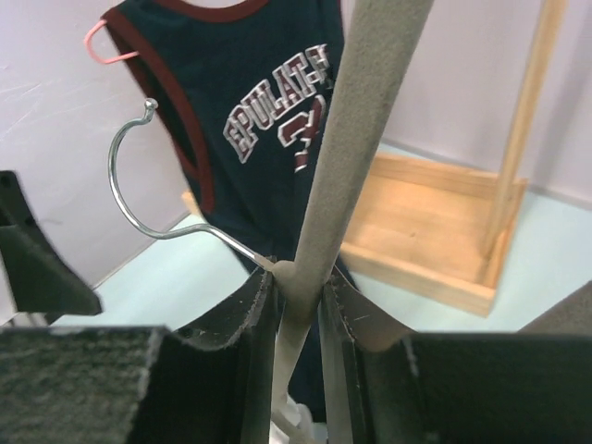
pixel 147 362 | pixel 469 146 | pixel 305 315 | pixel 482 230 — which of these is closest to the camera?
pixel 147 362

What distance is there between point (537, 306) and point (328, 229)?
19.79 inches

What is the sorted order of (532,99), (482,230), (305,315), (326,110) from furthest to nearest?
(482,230)
(326,110)
(532,99)
(305,315)

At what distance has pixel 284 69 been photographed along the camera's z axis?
0.492 m

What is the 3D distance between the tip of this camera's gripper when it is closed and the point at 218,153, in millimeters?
374

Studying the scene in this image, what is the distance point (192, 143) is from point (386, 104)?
17.07 inches

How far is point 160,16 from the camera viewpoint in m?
0.387

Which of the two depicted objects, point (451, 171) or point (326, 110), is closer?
point (326, 110)

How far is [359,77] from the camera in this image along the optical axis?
0.075 metres

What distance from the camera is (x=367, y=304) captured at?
0.312 ft

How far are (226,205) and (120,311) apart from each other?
0.961 feet

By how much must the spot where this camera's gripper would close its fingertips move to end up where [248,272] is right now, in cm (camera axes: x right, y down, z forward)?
(-8.6, 6.3, 45.7)

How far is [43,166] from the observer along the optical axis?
602mm

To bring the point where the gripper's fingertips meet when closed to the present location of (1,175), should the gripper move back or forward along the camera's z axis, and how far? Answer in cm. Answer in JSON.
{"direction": "forward", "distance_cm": 9.8}

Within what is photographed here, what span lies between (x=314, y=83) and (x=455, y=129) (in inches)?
12.81

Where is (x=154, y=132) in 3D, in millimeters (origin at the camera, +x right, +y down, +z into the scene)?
(-289, -183, 715)

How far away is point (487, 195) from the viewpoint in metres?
0.613

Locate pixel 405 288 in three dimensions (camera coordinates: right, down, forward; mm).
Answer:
(155, 94, 533)

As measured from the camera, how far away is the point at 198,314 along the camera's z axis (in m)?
0.586

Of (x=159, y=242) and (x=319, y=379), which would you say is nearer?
(x=319, y=379)

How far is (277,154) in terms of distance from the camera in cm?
54.3

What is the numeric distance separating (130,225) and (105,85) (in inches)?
10.78

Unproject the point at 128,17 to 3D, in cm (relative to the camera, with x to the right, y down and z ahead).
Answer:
(-18.0, -21.7, 37.3)

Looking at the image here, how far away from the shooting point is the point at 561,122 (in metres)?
0.544

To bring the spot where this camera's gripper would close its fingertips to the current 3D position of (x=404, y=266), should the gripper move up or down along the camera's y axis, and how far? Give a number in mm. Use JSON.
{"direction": "down", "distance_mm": 42}

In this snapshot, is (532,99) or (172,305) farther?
(172,305)

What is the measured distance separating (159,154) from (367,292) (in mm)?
498
